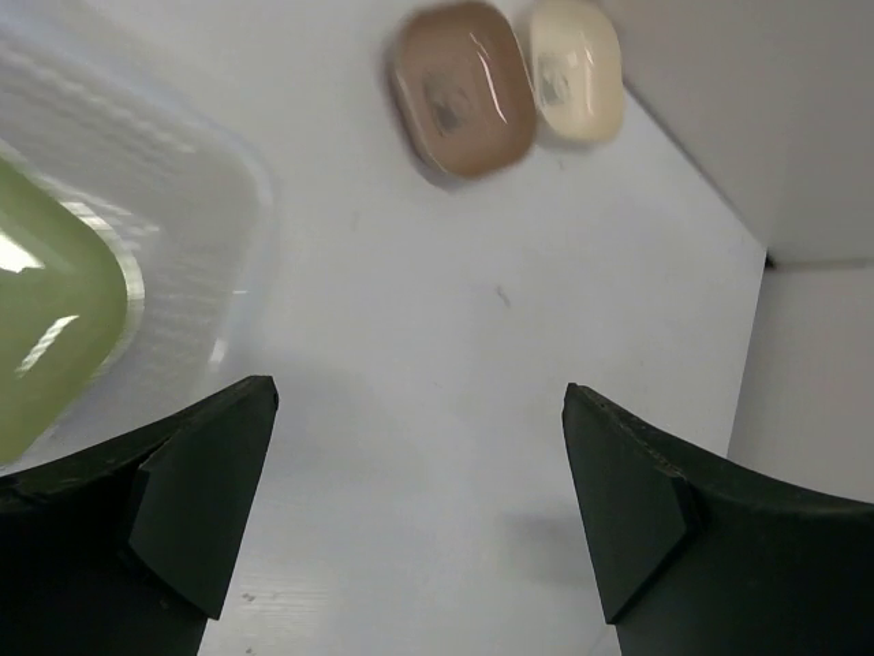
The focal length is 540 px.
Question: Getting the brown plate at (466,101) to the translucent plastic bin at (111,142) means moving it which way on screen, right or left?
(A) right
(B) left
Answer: B

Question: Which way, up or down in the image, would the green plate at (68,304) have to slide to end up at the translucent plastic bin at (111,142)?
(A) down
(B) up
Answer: B

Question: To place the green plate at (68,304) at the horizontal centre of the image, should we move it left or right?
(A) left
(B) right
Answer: B

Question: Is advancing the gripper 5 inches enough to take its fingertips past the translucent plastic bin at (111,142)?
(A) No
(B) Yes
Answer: A

